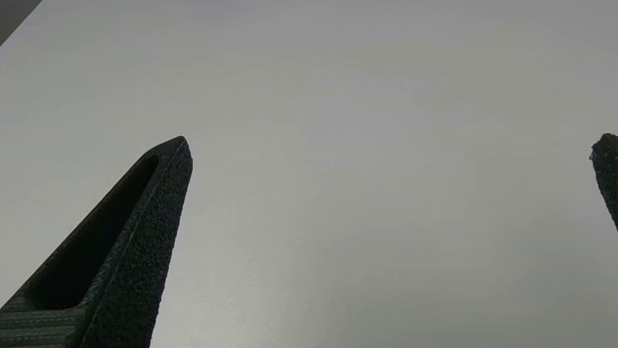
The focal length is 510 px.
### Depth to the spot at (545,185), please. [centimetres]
29 cm

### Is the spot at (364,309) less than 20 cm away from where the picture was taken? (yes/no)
no

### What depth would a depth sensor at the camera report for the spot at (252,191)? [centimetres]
31 cm

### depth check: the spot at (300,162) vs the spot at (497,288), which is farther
the spot at (300,162)

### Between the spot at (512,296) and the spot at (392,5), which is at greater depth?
the spot at (392,5)

